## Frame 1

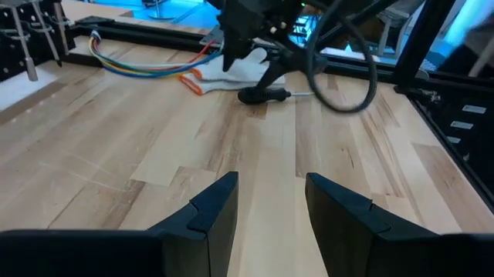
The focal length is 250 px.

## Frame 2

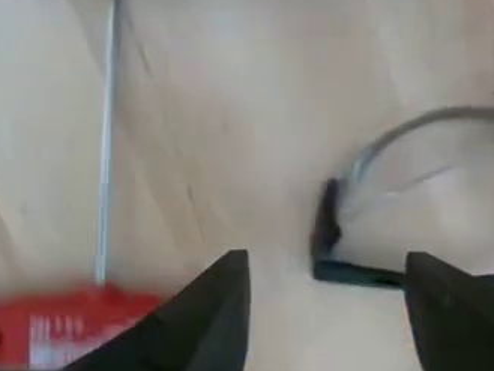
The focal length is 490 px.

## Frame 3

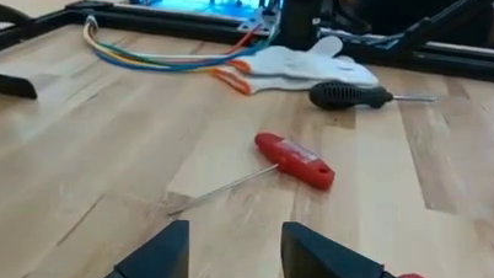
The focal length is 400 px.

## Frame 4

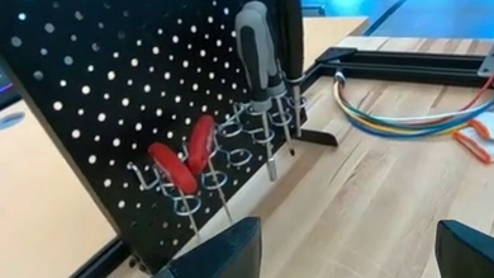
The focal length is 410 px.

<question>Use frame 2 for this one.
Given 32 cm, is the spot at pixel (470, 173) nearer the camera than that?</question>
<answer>Yep</answer>
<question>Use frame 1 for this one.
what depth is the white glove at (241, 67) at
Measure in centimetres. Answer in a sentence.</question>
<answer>The camera is 48.1 cm from the white glove at (241, 67).</answer>
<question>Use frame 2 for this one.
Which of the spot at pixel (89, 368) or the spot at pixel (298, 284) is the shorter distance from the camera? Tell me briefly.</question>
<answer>The spot at pixel (89, 368), it seems.</answer>
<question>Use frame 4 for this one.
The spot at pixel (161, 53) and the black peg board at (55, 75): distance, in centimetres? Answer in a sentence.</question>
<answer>That's roughly 9.5 cm.</answer>
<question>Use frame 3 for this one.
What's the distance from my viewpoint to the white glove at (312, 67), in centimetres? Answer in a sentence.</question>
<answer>The depth is 49.6 cm.</answer>
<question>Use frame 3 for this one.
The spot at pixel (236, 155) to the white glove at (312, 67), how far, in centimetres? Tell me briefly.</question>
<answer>Roughly 21.0 cm.</answer>
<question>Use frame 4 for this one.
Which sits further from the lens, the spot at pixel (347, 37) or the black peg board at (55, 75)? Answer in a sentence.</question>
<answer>The spot at pixel (347, 37) lies farther out.</answer>
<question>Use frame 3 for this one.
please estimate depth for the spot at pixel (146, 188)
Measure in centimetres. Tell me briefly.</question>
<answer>Somewhere near 27.9 cm.</answer>
